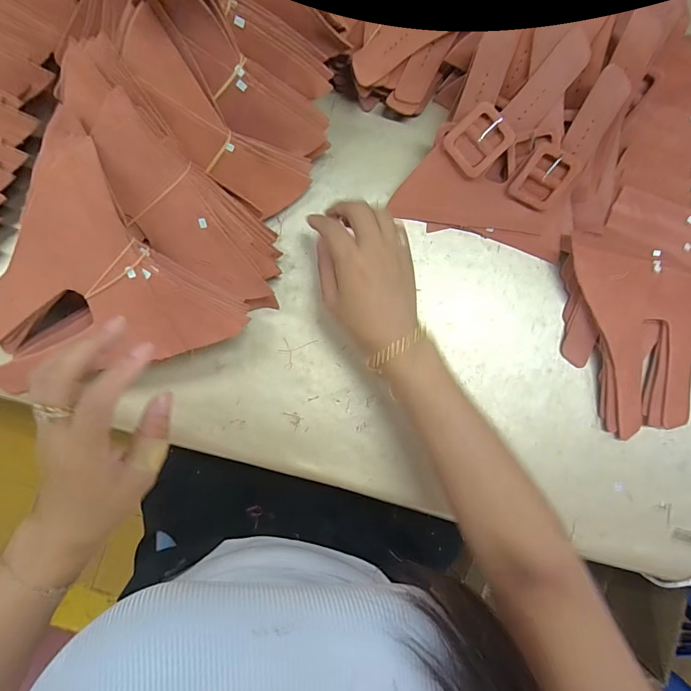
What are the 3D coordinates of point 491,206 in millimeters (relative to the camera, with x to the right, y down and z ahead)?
(144, -138, 415)

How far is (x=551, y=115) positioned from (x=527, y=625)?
0.410 m

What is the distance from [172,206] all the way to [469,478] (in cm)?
31.1

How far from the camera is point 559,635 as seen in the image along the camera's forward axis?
0.274 meters

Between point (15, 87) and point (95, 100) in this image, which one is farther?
point (15, 87)

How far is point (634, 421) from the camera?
1.394ft

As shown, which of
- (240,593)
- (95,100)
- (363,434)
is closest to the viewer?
(240,593)

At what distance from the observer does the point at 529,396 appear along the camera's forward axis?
1.403 feet

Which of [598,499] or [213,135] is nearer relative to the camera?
[213,135]

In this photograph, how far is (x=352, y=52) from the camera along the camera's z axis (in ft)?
1.246

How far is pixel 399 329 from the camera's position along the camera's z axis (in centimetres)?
33.4

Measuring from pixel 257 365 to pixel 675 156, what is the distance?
46.0cm

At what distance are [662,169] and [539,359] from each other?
22.0 cm

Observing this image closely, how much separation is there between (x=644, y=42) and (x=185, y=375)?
0.486 m

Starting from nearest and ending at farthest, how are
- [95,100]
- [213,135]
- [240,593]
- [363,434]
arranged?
[240,593] < [95,100] < [213,135] < [363,434]

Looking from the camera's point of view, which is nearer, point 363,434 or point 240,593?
point 240,593

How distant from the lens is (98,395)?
9.51 inches

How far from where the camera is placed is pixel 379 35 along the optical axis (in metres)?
0.394

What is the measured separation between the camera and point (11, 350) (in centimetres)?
36.2

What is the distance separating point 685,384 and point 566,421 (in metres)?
0.129

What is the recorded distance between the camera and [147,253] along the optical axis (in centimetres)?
31.4

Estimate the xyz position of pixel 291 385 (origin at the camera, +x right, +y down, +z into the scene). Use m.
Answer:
(-0.053, 0.039, 0.410)

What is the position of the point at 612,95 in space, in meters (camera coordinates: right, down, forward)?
(0.226, -0.212, 0.355)
